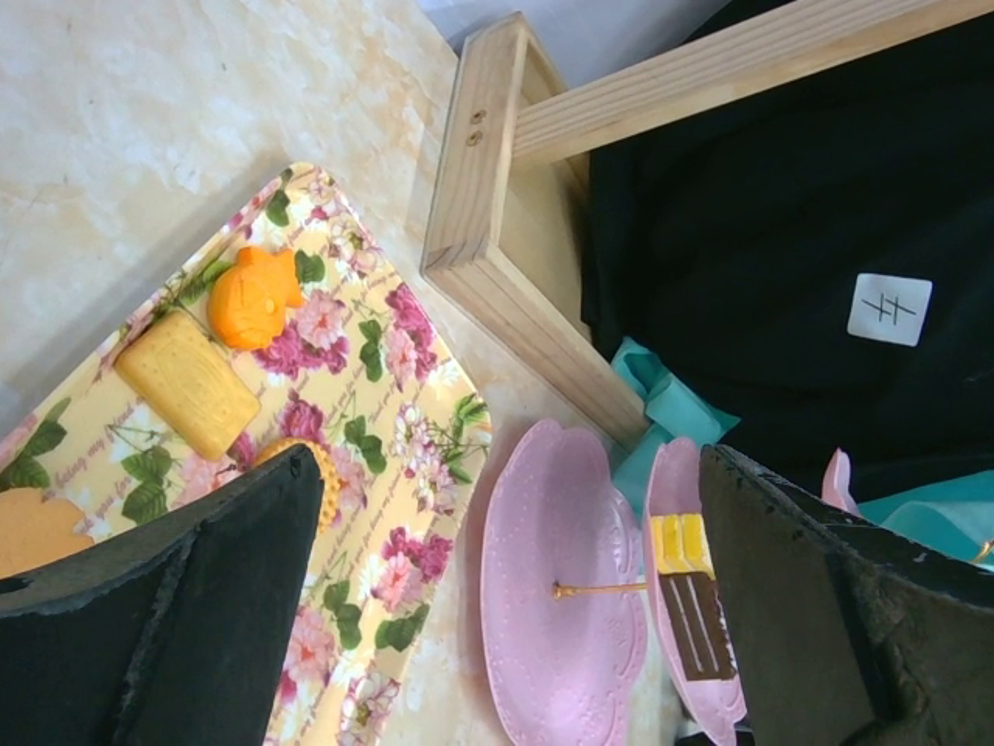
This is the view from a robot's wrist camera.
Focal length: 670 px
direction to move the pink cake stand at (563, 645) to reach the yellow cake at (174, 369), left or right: left
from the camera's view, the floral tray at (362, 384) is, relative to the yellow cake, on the right.
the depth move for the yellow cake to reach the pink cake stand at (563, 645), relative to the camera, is farther
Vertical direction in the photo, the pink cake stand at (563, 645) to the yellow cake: up.
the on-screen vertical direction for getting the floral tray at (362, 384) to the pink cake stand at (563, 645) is down
